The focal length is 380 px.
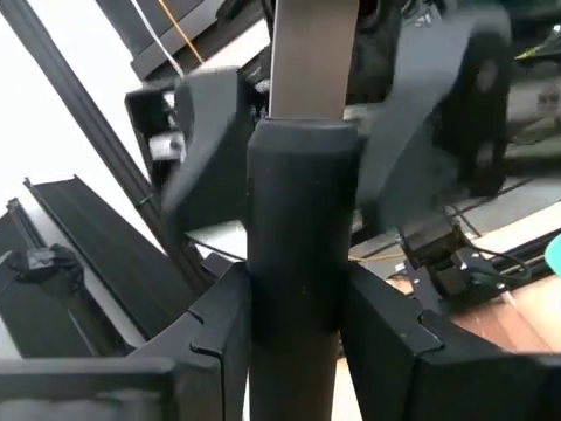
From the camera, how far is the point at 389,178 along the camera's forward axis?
8.9 centimetres

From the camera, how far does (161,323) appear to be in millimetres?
2919

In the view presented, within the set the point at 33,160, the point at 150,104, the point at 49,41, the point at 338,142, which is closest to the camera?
the point at 338,142

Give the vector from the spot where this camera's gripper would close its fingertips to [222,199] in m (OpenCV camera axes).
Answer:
(-0.022, -0.022, 0.003)

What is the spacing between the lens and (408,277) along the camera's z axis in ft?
2.428

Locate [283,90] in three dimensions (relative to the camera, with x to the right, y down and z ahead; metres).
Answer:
(0.001, -0.027, 0.086)

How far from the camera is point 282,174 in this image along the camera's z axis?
8.4cm

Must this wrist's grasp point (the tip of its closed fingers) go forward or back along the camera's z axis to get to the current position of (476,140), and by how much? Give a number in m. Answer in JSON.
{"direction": "forward", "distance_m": 0.020}

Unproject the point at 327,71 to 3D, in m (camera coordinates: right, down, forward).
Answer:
(0.010, -0.031, 0.085)

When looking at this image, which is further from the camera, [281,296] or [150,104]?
[150,104]

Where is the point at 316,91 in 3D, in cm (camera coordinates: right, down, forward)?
(0.8, -2.7, 8.6)

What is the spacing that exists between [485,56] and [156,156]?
0.140 m

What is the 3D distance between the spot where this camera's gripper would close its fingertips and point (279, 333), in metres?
0.019

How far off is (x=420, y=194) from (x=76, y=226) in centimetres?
298.4

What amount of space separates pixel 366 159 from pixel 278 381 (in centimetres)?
6.2

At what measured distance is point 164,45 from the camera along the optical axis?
3.074 meters

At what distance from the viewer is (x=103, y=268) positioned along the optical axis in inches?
105.37

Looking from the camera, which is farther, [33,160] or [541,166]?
[33,160]

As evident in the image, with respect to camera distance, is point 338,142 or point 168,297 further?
point 168,297

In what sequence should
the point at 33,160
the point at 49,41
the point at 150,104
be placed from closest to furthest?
the point at 150,104 → the point at 49,41 → the point at 33,160

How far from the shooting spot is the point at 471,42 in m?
0.117

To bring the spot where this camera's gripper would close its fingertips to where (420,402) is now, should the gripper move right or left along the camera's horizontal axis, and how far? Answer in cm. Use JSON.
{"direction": "right", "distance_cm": 1.7}

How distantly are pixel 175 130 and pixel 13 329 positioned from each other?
10.149ft

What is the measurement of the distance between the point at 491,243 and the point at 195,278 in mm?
536

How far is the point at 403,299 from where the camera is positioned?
8.0 centimetres

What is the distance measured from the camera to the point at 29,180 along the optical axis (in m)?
2.609

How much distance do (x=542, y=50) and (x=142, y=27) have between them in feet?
11.524
